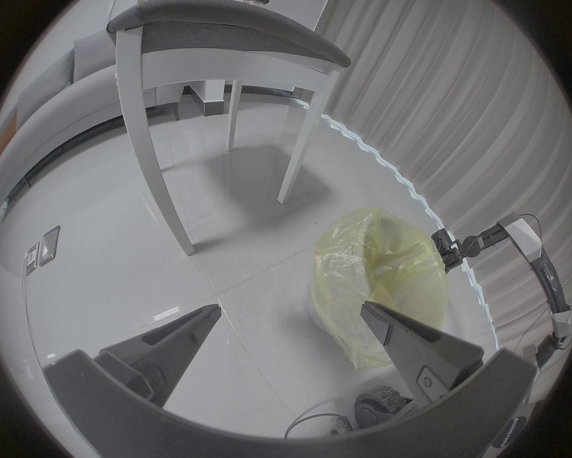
<question>Taking depth into account, what's the distance between the spot at pixel (365, 216) and the spot at pixel (262, 275)?</question>
<answer>approx. 0.277 m</answer>
<question>Need to know how much deeper the spot at pixel (365, 216) is than the spot at pixel (192, 334).</question>
<answer>approx. 0.151 m</answer>
<question>what is distance of the spot at pixel (218, 244) to the camera</question>
<answer>approx. 0.387 m</answer>
<question>Could you estimate how far the spot at pixel (302, 274) is from the camera?</question>
<answer>approx. 0.410 m</answer>
<question>Camera distance of the spot at pixel (262, 275)?</question>
<answer>approx. 0.378 m</answer>
<question>Checking: how far is the spot at pixel (370, 101) from my camera right now?</question>
<answer>approx. 1.031 m</answer>
<question>What is the direct line distance between the spot at pixel (370, 101) and the spot at pixel (302, 274)?</question>
<answer>approx. 1.584 m</answer>
